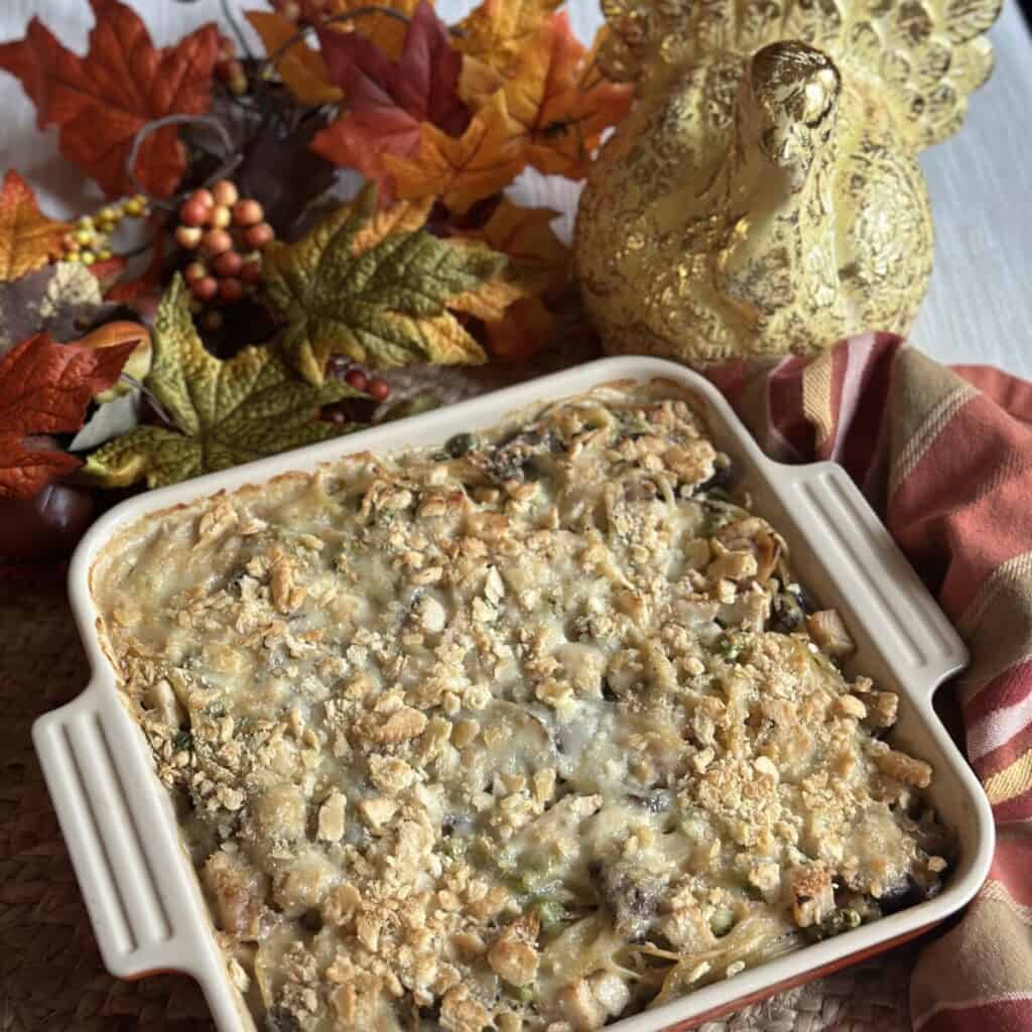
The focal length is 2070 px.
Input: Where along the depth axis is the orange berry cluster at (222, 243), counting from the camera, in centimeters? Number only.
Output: 85
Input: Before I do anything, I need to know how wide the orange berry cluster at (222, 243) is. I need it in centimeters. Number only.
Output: 4
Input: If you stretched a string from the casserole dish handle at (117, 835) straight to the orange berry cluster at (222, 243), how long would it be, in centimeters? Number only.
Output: 29
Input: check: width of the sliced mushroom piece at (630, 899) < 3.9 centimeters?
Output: Yes.
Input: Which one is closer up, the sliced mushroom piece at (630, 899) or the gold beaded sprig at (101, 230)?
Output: sliced mushroom piece
